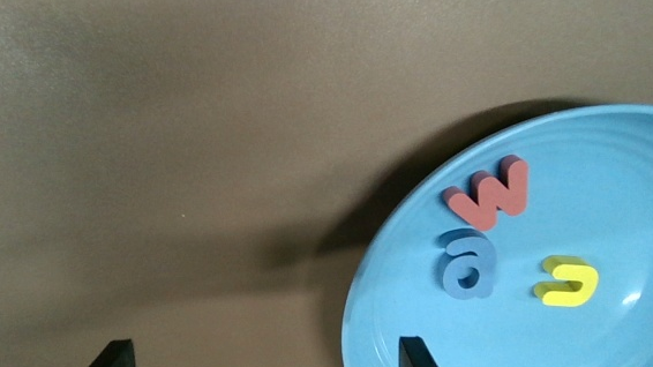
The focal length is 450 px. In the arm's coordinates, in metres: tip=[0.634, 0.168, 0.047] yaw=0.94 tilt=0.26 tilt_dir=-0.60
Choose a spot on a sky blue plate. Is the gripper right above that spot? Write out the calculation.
Sky blue plate: at (588, 359)
Where the gripper would land: (272, 269)
Gap right in the picture ≈ 0.163 m
Gap up in the picture ≈ -0.059 m
Picture right, in the arm's axes = (cos(yaw), sin(yaw)) = (cos(0.94), sin(0.94)) = (0.590, 0.808)
Picture up, in the arm's axes = (-sin(yaw), cos(yaw)) = (-0.808, 0.590)
Move = gap right × picture right + gap up × picture up = 0.163 × (0.590, 0.808) + (-0.059) × (-0.808, 0.590) = (0.144, 0.097) m
New position = tip + move = (0.634, 0.168) + (0.144, 0.097) = (0.778, 0.265) m
Length of the move = √(0.144² + 0.097²) = 0.174 m
Lined up (within 0.02 m)? 0.174 ≥ 0.02, so no
